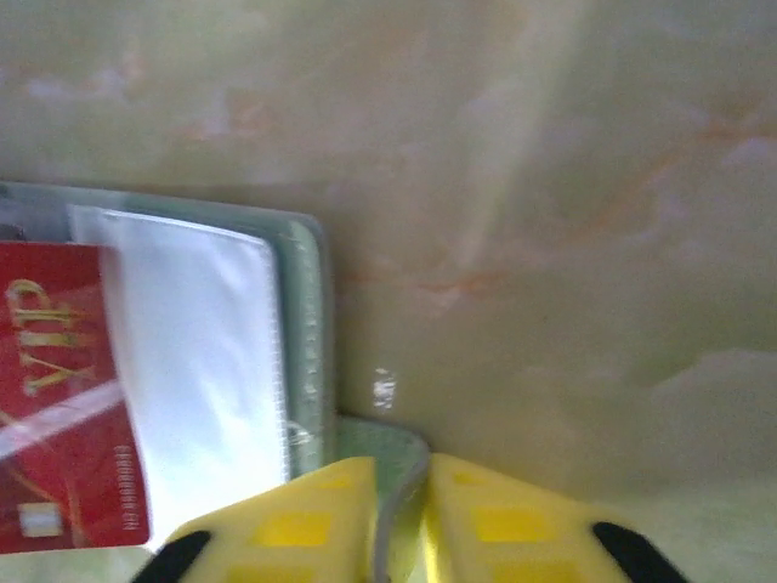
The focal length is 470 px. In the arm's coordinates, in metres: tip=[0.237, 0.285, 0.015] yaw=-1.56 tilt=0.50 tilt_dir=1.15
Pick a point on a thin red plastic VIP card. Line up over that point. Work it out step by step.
Thin red plastic VIP card: pixel (71, 479)
Going straight down, the gripper lands at: (400, 477)
Error right in the picture: about -0.089 m
Error up in the picture: about -0.016 m
Picture right, in the arm's axes = (cos(yaw), sin(yaw)) = (cos(-1.56), sin(-1.56)) = (0.011, -1.000)
Picture up, in the arm's axes = (-sin(yaw), cos(yaw)) = (1.000, 0.011)
Move = error right * picture right + error up * picture up = -0.089 * (0.011, -1.000) + (-0.016) * (1.000, 0.011) = (-0.017, 0.089) m
Target = tip + move = (0.237, 0.285) + (-0.017, 0.089) = (0.220, 0.374) m
Length of the move = sqrt((-0.017)^2 + 0.089^2) = 0.091 m
Lined up to begin with (within 0.02 m)? 0.091 >= 0.02, so no
